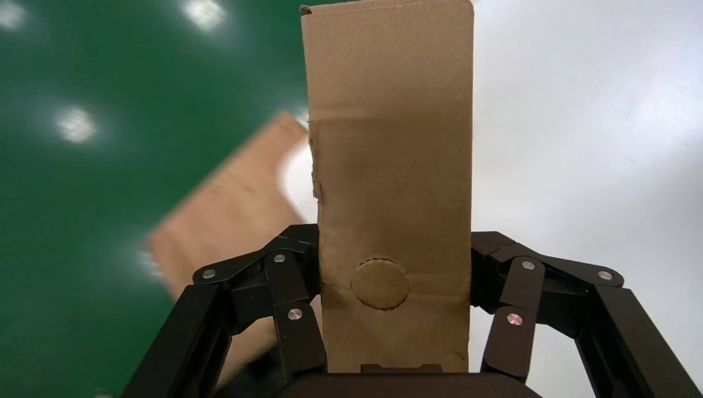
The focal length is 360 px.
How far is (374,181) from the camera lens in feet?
0.407

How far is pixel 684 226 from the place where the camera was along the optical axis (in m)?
0.462

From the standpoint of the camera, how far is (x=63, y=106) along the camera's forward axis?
1.863 feet

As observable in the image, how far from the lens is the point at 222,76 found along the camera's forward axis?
0.539 metres

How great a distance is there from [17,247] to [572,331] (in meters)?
0.769

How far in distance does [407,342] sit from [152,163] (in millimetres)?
544

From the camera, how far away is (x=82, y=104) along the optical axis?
0.564 meters

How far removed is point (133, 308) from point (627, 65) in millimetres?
790

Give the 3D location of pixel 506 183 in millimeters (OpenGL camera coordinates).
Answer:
(210, 27, -493)

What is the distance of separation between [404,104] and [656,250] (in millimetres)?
522

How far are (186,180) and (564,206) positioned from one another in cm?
54.2

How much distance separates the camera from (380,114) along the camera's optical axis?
0.393 feet

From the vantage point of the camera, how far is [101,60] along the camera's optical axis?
56.1cm

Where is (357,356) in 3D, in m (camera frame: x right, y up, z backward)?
(0.002, -0.058, -0.136)

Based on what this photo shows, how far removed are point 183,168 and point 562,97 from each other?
553 mm

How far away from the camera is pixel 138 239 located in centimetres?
55.5

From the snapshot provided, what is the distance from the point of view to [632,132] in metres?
0.474

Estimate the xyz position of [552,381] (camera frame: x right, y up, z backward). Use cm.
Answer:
(22.9, -20.5, -41.0)
